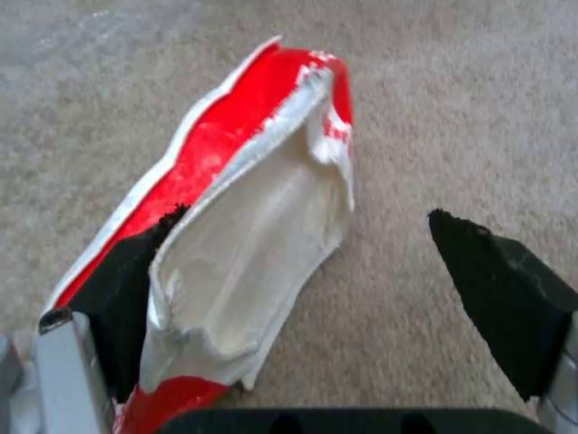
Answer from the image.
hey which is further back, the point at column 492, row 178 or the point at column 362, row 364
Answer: The point at column 492, row 178.
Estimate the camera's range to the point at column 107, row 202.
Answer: 155 millimeters.
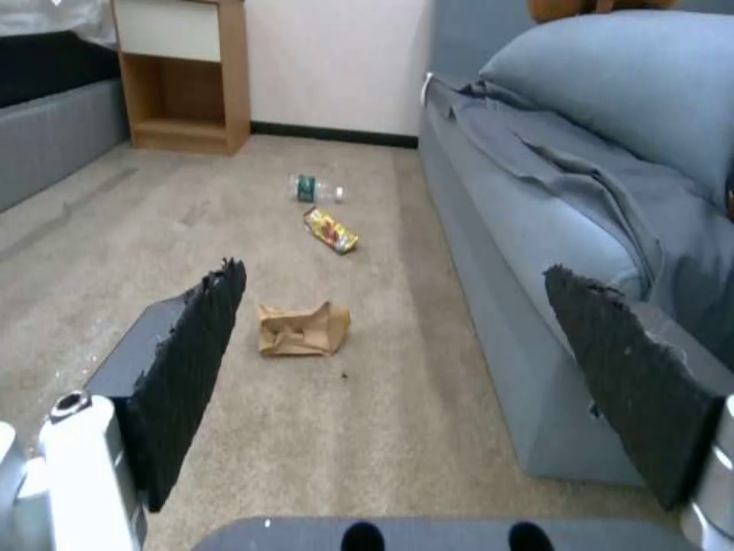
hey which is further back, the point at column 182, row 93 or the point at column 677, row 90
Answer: The point at column 182, row 93.
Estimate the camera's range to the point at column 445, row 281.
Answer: 949 millimeters.
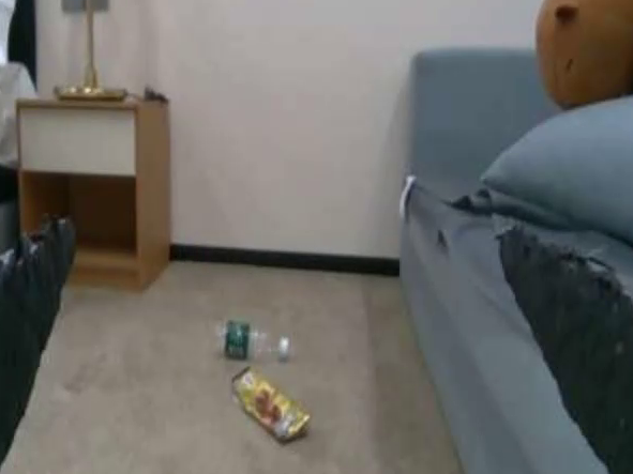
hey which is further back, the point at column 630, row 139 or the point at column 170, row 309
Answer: The point at column 170, row 309.
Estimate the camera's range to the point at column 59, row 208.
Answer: 1683 millimeters.
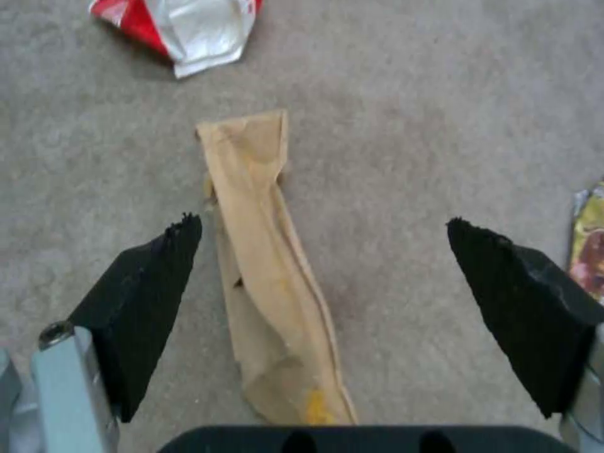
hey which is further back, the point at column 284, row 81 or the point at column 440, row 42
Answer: The point at column 440, row 42.
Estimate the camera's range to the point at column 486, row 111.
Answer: 387 millimeters.
